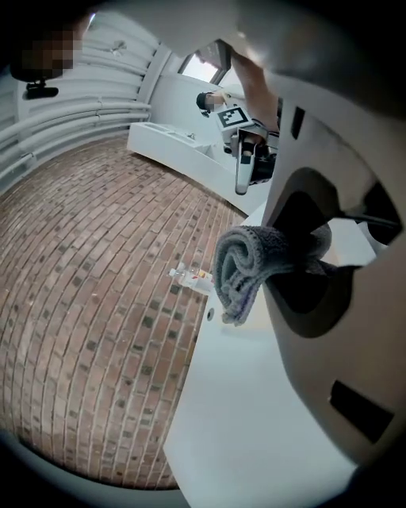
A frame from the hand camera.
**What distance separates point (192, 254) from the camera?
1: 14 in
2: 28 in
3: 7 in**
2

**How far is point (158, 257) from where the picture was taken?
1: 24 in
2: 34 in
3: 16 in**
1

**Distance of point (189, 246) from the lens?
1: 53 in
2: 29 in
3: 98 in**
2

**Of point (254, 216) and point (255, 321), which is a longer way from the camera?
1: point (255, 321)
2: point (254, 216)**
2

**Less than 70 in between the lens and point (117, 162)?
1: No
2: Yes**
2

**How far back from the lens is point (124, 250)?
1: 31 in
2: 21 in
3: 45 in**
2

